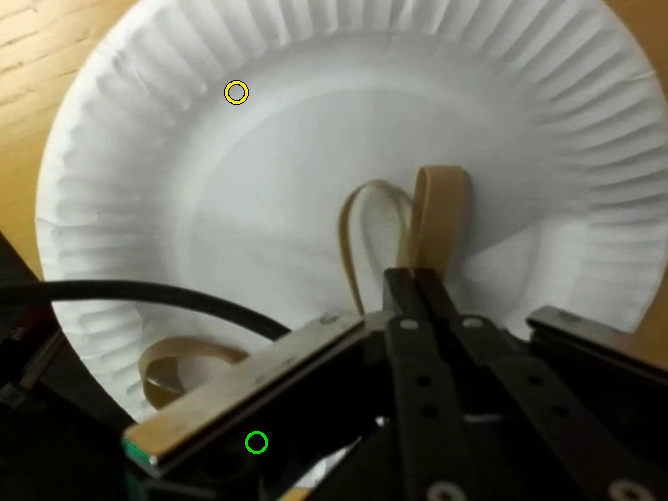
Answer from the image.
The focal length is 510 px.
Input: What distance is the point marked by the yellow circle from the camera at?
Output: 16.5 centimeters.
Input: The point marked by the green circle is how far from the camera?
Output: 9.0 centimeters.
